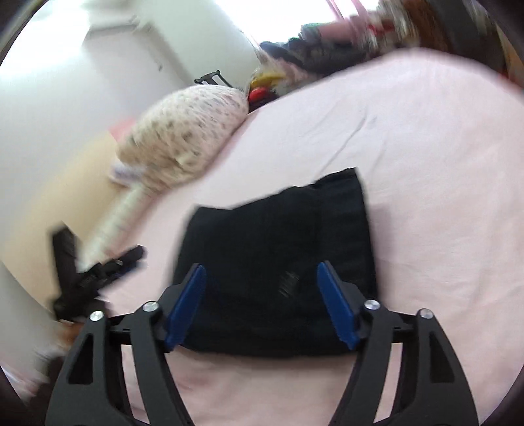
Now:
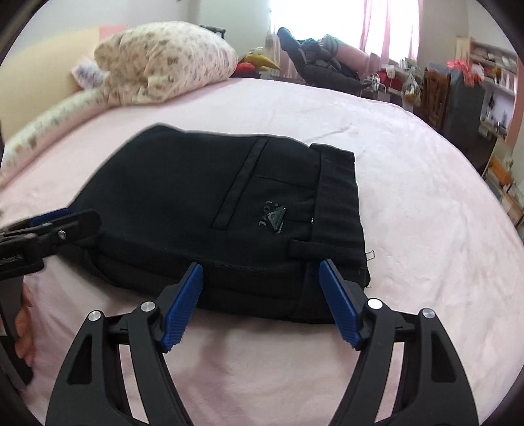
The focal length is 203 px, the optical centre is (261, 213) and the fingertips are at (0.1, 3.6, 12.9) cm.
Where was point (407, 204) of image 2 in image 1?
[438, 190]
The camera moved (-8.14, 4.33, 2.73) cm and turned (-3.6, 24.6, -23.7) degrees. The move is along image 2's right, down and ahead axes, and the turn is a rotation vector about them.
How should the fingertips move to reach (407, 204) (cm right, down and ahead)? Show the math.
Same point in image 1: (438, 190)
Lens distortion: too large to triangulate
Depth by eye ≈ 23.4 cm
Right of the camera ≈ 20.7 cm
Down from the camera ≈ -1.2 cm
From the fingertips = (right, down, depth) - fingertips = (20.7, -1.2, 23.4) - (0.1, 3.6, 12.9) = (20.6, -4.8, 10.5) cm
Between the fingers? no
